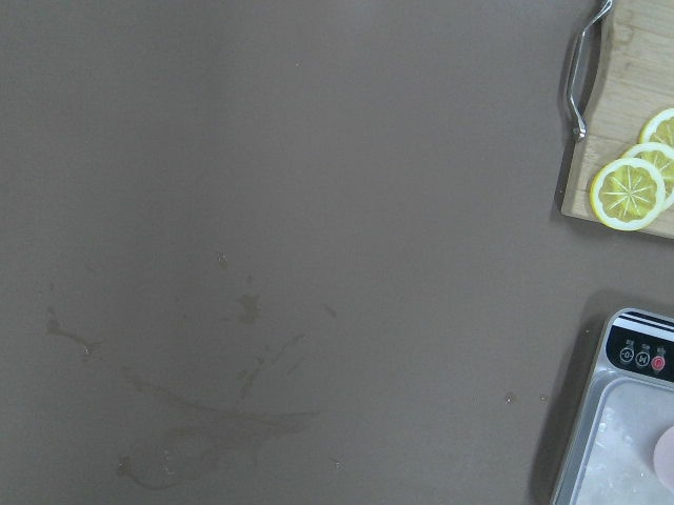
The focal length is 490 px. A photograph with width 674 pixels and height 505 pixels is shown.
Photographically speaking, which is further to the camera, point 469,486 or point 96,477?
point 469,486

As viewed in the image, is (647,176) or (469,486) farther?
(469,486)

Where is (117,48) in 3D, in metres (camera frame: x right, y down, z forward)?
(-0.166, -0.156, 0.368)

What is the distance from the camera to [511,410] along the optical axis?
41.7 cm

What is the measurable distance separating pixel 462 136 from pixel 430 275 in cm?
11.5

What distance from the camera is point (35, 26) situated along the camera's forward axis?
361mm

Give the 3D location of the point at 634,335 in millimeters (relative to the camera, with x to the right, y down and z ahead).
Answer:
(242, 65, 398)

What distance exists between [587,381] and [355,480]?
0.208 meters

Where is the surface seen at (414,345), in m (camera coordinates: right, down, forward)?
(0.064, 0.075, 0.405)

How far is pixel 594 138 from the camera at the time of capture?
38.6 cm

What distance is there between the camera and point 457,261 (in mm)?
403

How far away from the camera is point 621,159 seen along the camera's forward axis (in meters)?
0.380

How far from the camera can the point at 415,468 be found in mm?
414

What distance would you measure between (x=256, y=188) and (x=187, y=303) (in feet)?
0.346

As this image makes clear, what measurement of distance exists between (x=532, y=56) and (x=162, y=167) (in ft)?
1.005

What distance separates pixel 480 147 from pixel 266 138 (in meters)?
0.172

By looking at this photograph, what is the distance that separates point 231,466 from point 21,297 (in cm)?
21.1

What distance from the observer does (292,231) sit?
0.389 m

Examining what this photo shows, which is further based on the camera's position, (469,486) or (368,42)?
(469,486)

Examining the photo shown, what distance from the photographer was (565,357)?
1.368ft

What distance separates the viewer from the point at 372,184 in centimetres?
39.2
